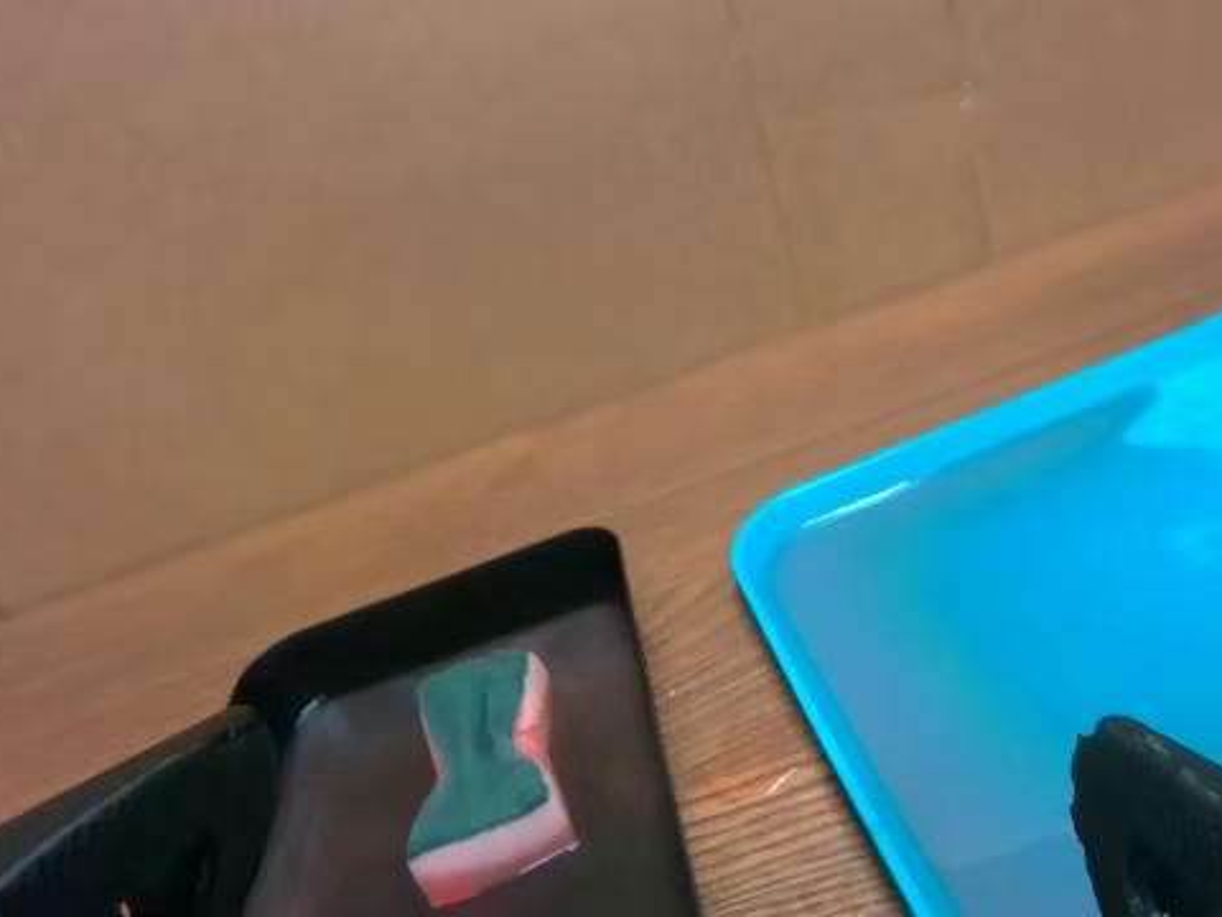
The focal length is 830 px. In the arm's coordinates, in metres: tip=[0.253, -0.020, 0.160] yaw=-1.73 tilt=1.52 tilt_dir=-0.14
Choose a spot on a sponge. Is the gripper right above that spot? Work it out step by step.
Sponge: at (487, 770)
Going straight down, the gripper lands: below the image
Offset right in the image ≈ -0.113 m
Offset up in the image ≈ 0.139 m
Image right, in the arm's axes = (cos(yaw), sin(yaw)) = (cos(-1.73), sin(-1.73)) = (-0.159, -0.987)
Image up, in the arm's axes = (-sin(yaw), cos(yaw)) = (0.987, -0.159)
Move = offset right × image right + offset up × image up = -0.113 × (-0.159, -0.987) + 0.139 × (0.987, -0.159) = (0.155, 0.089) m
Target = tip + move = (0.253, -0.020) + (0.155, 0.089) = (0.408, 0.069) m
Length of the move = √(0.155² + 0.089²) = 0.179 m
Lined up (within 0.02 m)? 0.179 ≥ 0.02, so no
